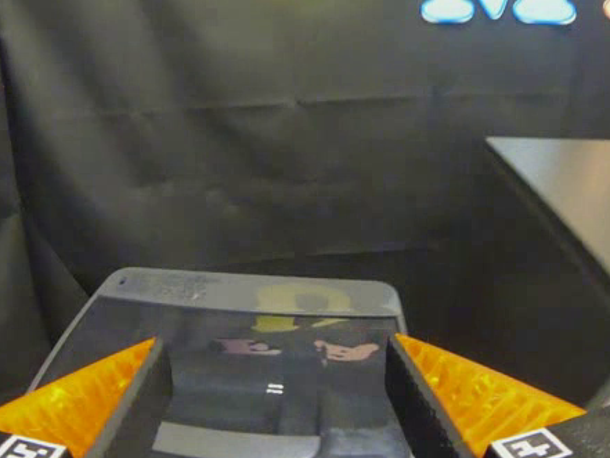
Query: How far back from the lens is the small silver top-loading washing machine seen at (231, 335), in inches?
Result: 19.7 inches
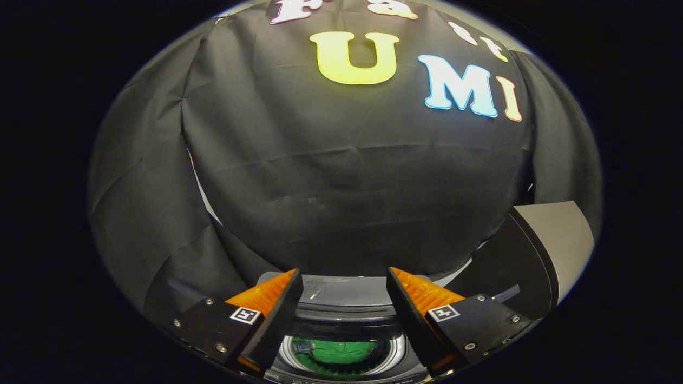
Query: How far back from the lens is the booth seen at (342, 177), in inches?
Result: 26.4 inches
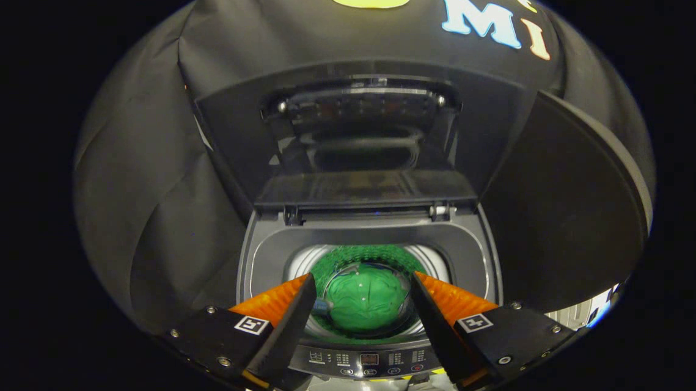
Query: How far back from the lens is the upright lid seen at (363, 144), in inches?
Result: 8.3 inches
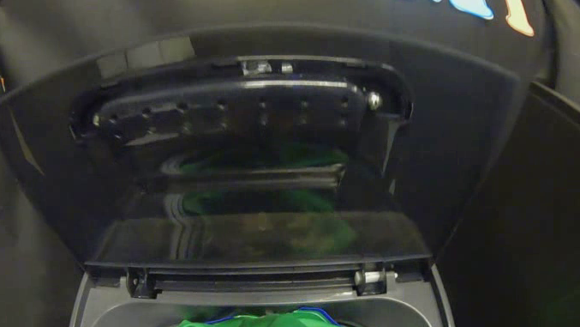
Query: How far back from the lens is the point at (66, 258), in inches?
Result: 19.2 inches
